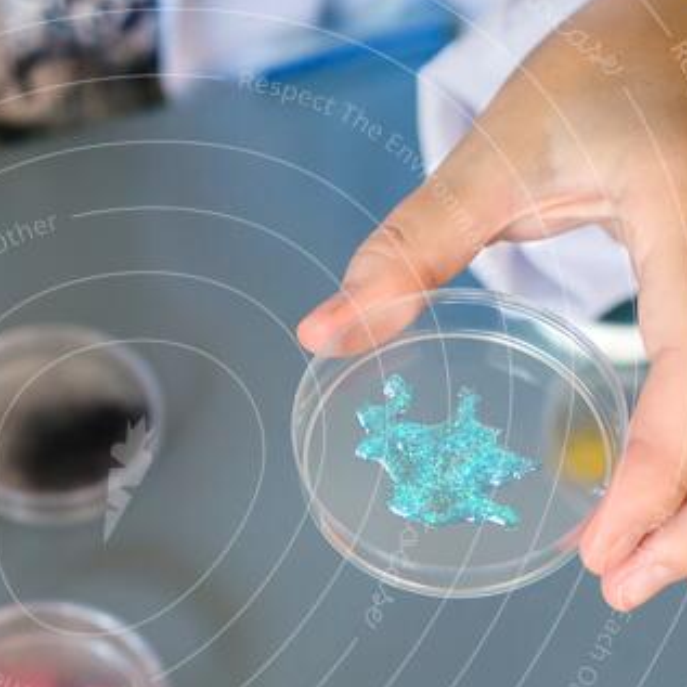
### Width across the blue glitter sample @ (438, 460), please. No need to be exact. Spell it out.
forty-five millimetres

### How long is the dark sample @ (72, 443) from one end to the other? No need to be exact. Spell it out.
fifty-one millimetres

